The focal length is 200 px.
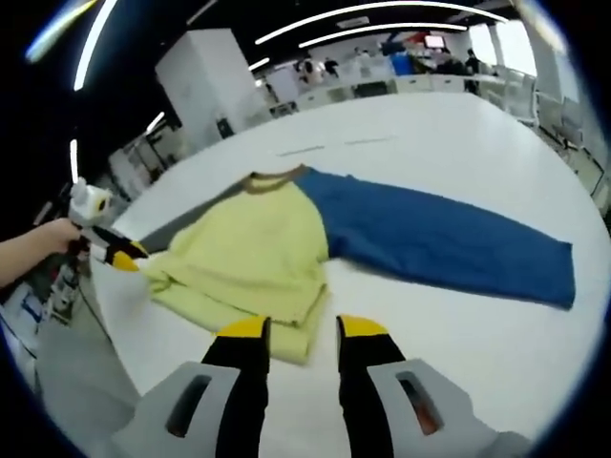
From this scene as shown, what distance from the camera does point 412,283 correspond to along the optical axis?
14.9 centimetres

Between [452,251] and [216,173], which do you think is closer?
[452,251]

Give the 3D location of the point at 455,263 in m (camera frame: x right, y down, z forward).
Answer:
(0.135, 0.031, 0.138)

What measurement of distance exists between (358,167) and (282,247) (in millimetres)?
191

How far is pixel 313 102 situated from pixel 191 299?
2378 millimetres

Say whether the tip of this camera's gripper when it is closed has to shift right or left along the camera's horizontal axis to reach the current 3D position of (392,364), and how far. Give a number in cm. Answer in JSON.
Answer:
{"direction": "right", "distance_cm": 2.4}

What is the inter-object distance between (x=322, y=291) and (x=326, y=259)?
0.127ft

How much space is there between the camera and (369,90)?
7.960 feet

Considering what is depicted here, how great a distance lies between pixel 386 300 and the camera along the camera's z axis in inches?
5.86

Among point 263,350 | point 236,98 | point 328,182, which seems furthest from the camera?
point 236,98

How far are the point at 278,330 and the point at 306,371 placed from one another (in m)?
0.044

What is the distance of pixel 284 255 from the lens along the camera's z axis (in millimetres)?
222

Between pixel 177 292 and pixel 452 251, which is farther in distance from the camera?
pixel 177 292

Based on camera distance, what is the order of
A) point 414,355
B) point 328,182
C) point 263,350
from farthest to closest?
point 328,182, point 414,355, point 263,350

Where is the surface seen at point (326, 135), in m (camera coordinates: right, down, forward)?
(0.065, -0.256, 0.509)

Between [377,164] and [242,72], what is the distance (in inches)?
135.38

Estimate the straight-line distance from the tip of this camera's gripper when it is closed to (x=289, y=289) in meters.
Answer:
0.059

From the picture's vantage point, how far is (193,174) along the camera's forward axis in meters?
0.808

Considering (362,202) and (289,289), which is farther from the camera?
(362,202)

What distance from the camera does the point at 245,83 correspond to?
253.0 cm

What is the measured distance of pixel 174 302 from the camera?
0.222 meters

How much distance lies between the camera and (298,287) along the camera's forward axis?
17.8cm

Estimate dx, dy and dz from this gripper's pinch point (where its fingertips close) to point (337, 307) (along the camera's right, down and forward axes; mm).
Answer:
(19, 12, 33)

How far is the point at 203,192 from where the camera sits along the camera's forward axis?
1.725 feet

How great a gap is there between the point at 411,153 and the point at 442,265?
0.234m

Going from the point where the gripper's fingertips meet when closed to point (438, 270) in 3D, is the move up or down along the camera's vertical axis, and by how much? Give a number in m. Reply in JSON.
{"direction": "up", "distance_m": 0.020}

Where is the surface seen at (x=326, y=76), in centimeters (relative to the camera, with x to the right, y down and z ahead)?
(56.7, -363.3, 382.5)
